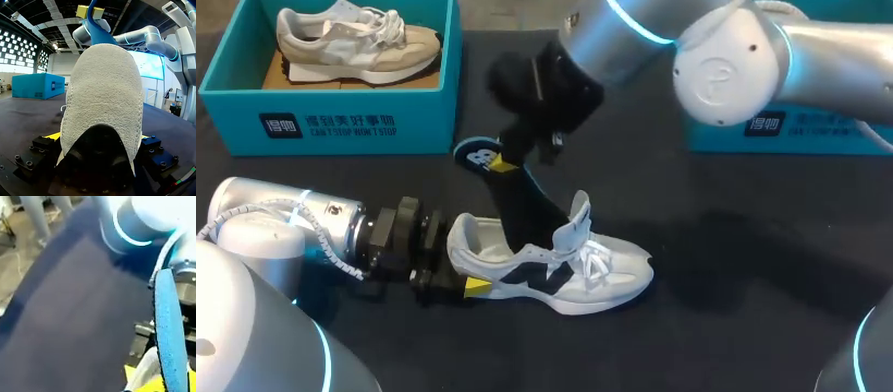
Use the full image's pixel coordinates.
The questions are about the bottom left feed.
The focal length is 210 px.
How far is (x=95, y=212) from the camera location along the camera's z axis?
0.64 metres

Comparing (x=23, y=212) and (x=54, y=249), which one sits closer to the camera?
(x=54, y=249)

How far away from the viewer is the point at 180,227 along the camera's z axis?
0.30 m

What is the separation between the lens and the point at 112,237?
1.277ft

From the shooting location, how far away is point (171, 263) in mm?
307

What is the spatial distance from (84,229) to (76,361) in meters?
0.38

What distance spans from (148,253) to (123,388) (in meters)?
0.30

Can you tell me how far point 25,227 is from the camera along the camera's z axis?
2.52m

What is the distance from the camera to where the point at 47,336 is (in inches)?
15.88

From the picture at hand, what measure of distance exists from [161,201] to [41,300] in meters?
0.33

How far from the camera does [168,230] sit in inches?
12.30

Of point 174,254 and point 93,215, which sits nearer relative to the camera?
point 174,254

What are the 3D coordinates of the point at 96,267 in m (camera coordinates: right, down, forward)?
(-0.004, -0.060, 0.475)

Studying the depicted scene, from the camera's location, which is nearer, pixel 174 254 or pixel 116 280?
pixel 174 254

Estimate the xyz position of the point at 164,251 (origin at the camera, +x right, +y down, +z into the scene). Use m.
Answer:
(0.103, -0.069, 0.309)

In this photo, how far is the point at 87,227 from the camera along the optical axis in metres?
0.59

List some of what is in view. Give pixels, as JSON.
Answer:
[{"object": "shoe", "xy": [147, 371]}]

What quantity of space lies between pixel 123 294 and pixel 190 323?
178mm
